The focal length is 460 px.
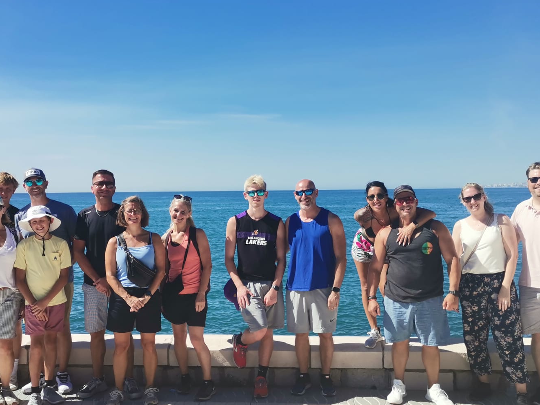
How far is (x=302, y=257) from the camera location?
470cm

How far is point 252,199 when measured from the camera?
4.73 metres

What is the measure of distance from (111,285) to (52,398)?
1.25m

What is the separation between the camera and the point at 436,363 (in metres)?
4.57

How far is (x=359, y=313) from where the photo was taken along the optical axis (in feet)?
56.6

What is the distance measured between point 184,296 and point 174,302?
121 mm

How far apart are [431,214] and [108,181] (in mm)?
3395

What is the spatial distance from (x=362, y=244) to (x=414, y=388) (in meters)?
1.83

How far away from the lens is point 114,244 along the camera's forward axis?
14.8 feet

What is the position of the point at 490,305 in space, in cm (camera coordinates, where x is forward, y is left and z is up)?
(450, -212, -101)

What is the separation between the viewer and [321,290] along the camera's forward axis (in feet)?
15.4

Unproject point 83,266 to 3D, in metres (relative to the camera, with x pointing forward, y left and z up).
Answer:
(4.69, 1.95, -0.67)

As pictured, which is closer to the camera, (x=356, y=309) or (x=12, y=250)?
(x=12, y=250)

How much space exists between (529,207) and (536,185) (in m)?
0.25

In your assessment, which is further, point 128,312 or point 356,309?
point 356,309

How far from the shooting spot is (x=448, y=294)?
14.7 feet

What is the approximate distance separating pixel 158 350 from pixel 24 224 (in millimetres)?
1889

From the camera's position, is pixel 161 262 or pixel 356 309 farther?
pixel 356 309

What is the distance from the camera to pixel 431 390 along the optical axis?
14.9 ft

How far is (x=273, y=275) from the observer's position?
4.76 meters

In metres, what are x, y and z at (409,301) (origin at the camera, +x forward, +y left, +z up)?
(4.47, -1.34, -0.97)
